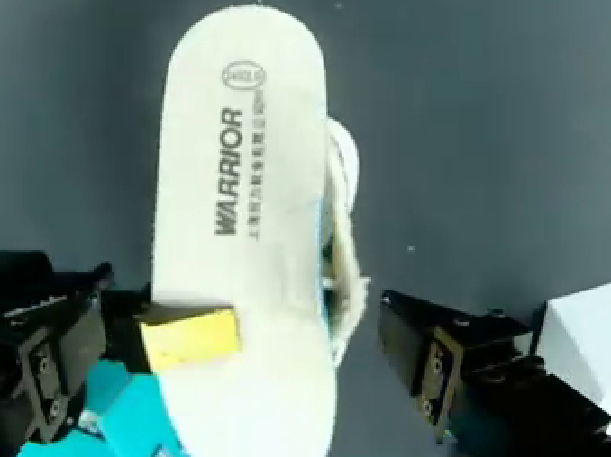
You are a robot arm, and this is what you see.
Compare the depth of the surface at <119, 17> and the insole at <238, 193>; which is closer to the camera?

Looking at the surface at <119, 17> and the insole at <238, 193>, the camera sits closer to the insole at <238, 193>.

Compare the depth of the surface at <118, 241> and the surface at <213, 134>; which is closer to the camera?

Looking at the surface at <118, 241> and the surface at <213, 134>, the camera sits closer to the surface at <213, 134>.

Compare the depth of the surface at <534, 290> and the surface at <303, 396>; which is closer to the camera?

Looking at the surface at <534, 290> and the surface at <303, 396>, the camera sits closer to the surface at <303, 396>.

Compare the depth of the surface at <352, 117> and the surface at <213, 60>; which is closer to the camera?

Looking at the surface at <352, 117> and the surface at <213, 60>, the camera sits closer to the surface at <213, 60>.

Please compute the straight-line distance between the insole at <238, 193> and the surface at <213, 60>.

The actual distance between the insole at <238, 193> and the surface at <213, 60> is close to 5.5 centimeters.

